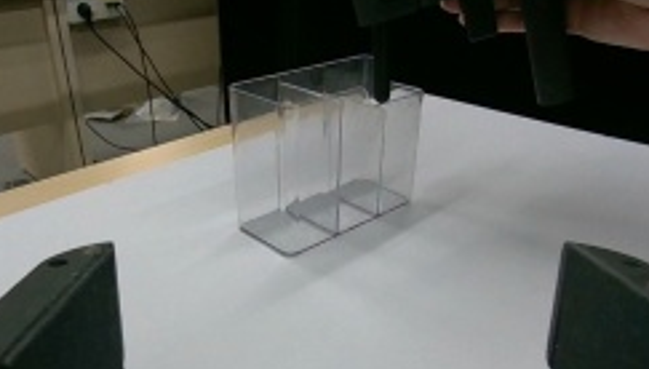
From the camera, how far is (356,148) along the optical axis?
1.243 feet

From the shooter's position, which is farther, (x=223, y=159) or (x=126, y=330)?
(x=223, y=159)

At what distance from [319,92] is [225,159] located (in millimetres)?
147

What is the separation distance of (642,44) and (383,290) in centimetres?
20.7

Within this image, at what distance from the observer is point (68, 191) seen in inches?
19.26

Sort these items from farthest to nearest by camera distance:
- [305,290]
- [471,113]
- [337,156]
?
[471,113]
[337,156]
[305,290]

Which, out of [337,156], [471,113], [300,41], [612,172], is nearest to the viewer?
[337,156]

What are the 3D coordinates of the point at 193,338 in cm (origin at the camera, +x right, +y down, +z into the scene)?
(-7.0, 8.1, 29.8)

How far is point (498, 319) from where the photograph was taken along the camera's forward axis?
12.55 inches

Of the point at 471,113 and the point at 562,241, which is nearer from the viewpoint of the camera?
the point at 562,241

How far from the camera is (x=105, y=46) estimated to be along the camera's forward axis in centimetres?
152.2

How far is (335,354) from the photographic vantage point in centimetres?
28.9

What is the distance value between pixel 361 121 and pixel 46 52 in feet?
4.340

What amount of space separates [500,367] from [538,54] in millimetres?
208

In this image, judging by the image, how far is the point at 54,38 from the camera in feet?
4.688

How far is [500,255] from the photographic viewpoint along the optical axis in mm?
382

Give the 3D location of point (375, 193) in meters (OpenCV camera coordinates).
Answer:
(0.035, 0.007, 0.411)

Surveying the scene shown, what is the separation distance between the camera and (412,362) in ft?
0.936

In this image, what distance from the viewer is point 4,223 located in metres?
0.408

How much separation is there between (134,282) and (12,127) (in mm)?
1327

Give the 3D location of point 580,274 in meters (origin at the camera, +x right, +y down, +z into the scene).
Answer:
(0.041, 0.015, 0.094)

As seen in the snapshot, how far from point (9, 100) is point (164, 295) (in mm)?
1328

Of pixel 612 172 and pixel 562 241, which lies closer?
pixel 562 241
